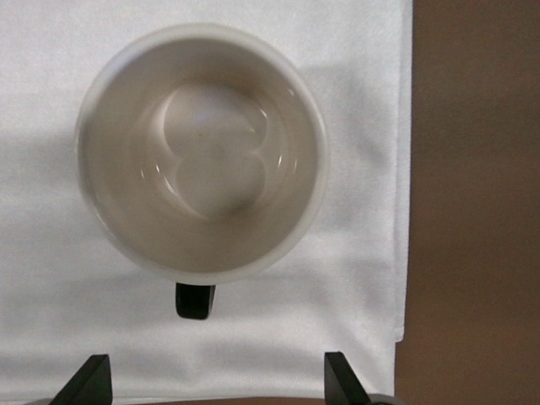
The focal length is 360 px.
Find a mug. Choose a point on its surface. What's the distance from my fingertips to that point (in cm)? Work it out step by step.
Where the fingertips would meet: pixel (218, 358), depth ≈ 16.4 cm
Mug: pixel (201, 142), depth ≈ 21.3 cm
Ahead = object depth - fingertip depth = 21.3 - 16.4 = 4.9 cm
Right of the fingertips ≈ -1.3 cm
Down from the fingertips ≈ -10.9 cm
Distance = √(ahead² + right² + down²) = √(4.9² + (-1.3)² + (-10.9)²) = 12.0 cm
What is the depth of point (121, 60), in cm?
17.7
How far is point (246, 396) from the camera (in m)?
0.24
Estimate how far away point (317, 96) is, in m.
0.20
